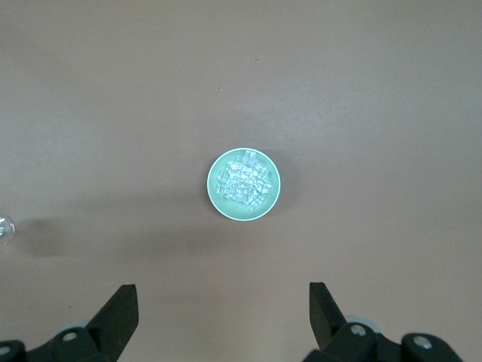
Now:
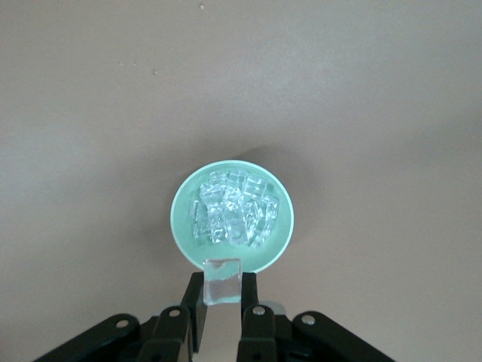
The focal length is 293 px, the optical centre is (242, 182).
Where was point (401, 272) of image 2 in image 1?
[339, 252]
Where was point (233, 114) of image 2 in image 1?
[259, 125]
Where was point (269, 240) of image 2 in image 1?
[260, 206]
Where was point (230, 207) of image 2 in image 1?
[243, 179]
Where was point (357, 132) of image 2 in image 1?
[329, 154]
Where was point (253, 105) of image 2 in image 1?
[272, 123]
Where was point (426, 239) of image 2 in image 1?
[359, 233]
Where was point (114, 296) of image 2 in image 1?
[150, 222]
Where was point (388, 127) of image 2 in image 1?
[347, 156]
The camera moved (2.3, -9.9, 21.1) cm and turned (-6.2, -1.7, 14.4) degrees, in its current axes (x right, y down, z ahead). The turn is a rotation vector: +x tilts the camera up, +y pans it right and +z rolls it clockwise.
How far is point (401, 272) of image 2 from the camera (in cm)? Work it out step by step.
Match in image 1: (339, 252)
Lens distortion: small
With the camera's turn undone = (339, 252) rotated by (6.2, 1.7, -14.4) degrees = (358, 193)
Parallax in y = 193 - 272 = -79 px
Pixels from centre = 193 - 182 = 11 px
Depth = (focal length * move down - pixels from centre * move ahead) / parallax = (293 * (-9.9) - 11 * 21.1) / (-79) = (-2900.7 - 232.1) / (-79) = -3132.8 / (-79) = 39.7 cm
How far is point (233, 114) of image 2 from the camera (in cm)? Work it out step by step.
Match in image 1: (259, 125)
Lens distortion: small
With the camera's turn undone = (259, 125) rotated by (6.2, 1.7, -14.4) degrees = (249, 88)
Parallax in y = 88 - 114 = -26 px
Pixels from centre = 88 - 182 = -94 px
Depth = (focal length * move down - pixels from centre * move ahead) / parallax = (293 * (-9.9) - (-94) * 21.1) / (-26) = (-2900.7 - (-1983.4)) / (-26) = -917.3 / (-26) = 35.3 cm
